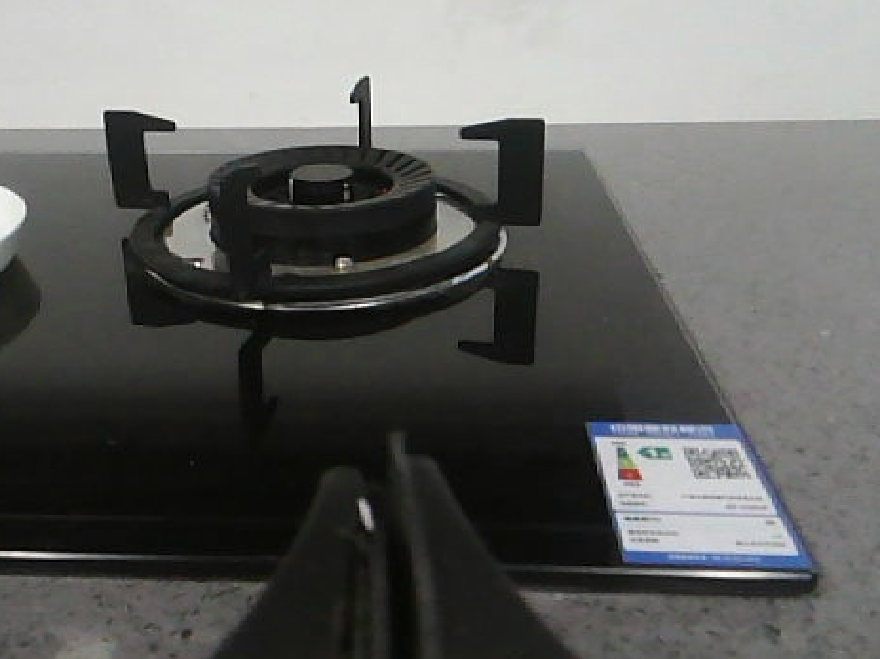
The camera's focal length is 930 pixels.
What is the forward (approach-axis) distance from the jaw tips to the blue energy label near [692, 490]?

about 12.6 cm

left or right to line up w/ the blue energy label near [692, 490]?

right

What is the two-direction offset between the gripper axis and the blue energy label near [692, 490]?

8.7 cm to the right and 7.5 cm down

